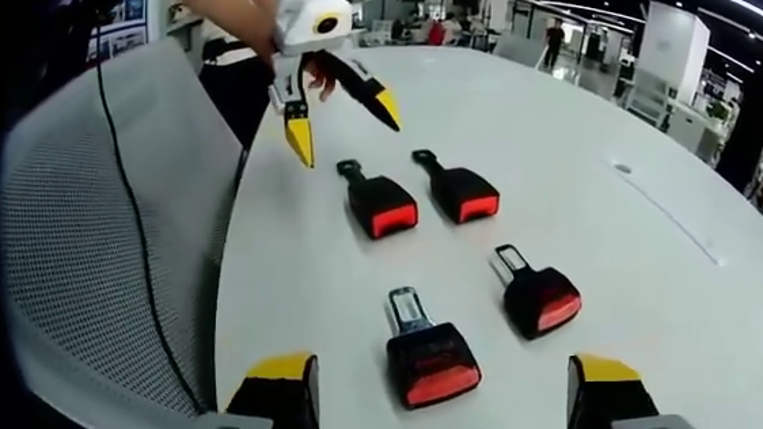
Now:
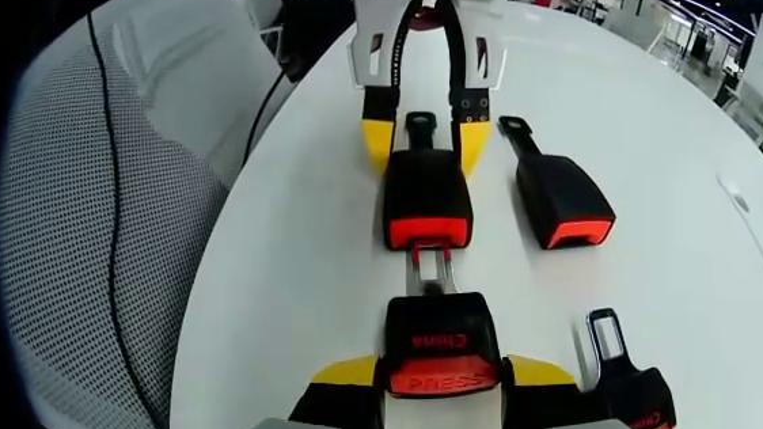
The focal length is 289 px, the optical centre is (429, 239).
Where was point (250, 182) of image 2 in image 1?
[242, 223]
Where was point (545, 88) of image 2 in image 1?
[443, 123]
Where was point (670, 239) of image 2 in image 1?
[552, 203]
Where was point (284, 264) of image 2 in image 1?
[292, 266]
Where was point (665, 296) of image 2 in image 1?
[554, 235]
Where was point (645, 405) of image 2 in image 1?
[547, 282]
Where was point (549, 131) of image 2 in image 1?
[449, 154]
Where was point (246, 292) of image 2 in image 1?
[268, 289]
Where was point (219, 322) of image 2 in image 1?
[252, 313]
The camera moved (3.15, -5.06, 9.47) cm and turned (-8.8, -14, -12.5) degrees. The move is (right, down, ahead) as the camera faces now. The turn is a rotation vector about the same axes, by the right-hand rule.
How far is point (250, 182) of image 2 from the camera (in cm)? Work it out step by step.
Match in image 1: (242, 223)
Lens distortion: too large to triangulate
Depth ≈ 21.3 cm
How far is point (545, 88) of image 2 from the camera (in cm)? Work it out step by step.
Match in image 1: (443, 123)
Lens distortion: too large to triangulate
Depth ≈ 33.3 cm
